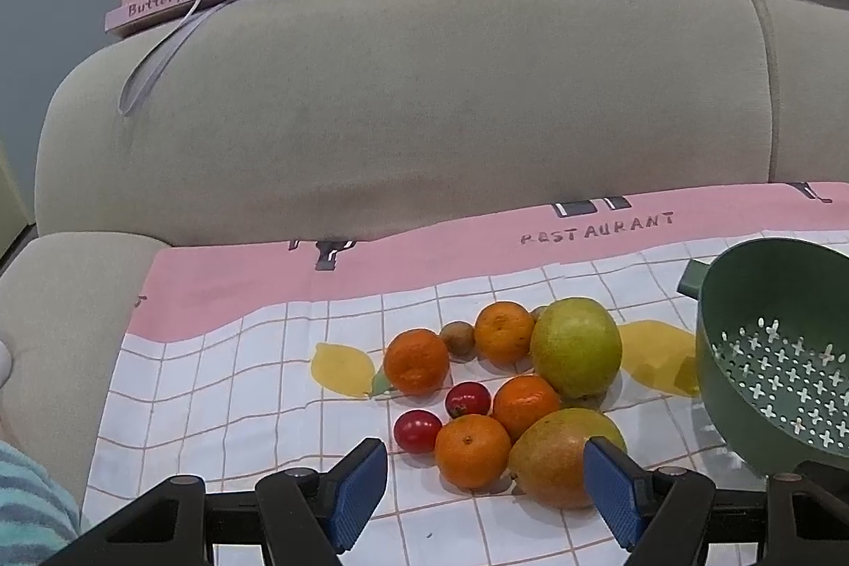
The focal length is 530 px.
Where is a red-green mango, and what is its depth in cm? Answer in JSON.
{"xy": [556, 459], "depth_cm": 28.3}
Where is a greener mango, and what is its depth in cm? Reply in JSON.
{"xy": [577, 347], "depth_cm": 34.3}
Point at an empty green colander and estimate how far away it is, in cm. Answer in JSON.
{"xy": [799, 347], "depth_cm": 38.8}
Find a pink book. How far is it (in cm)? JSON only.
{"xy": [164, 1], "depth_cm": 48.7}
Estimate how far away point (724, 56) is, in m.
0.54
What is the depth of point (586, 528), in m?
0.30
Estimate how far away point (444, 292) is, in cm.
46.8
